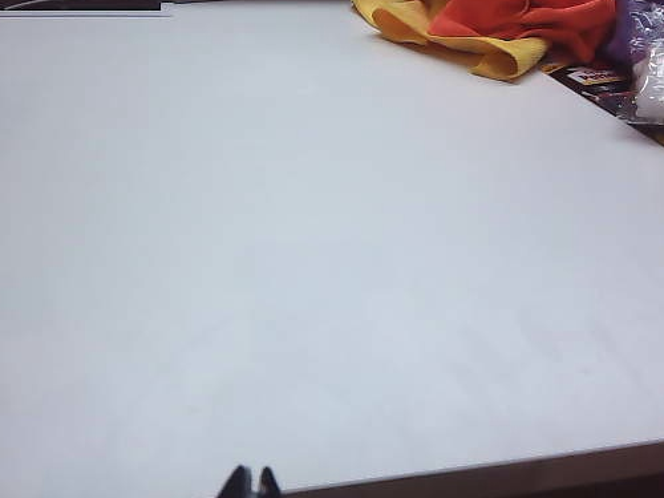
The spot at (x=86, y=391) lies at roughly 24.8 cm from the camera.
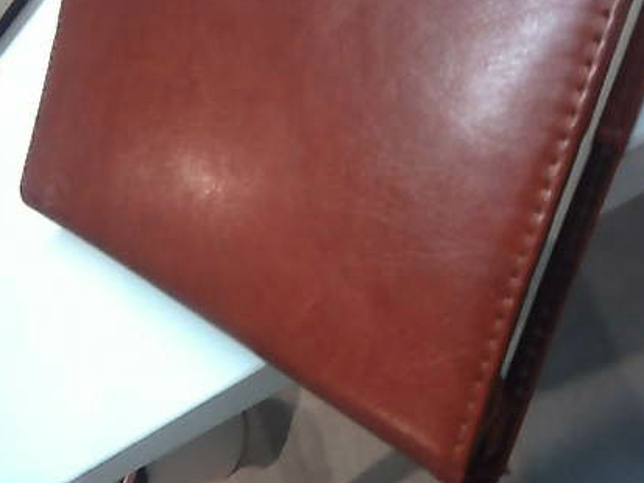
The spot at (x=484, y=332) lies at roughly 13.1 cm from the camera.
